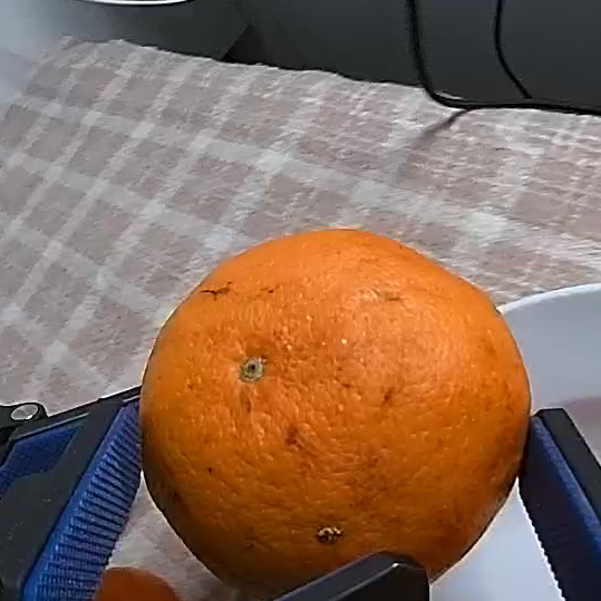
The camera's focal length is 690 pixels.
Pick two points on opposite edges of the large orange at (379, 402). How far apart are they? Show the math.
Actual size: about 6.7 cm
Edge pixels: (142, 427), (528, 387)
Size in pixels = sqrt((528 - 142)^2 + (427 - 387)^2) = 388 px
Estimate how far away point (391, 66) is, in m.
0.51
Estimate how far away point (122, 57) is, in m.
0.40
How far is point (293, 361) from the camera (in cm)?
10.5
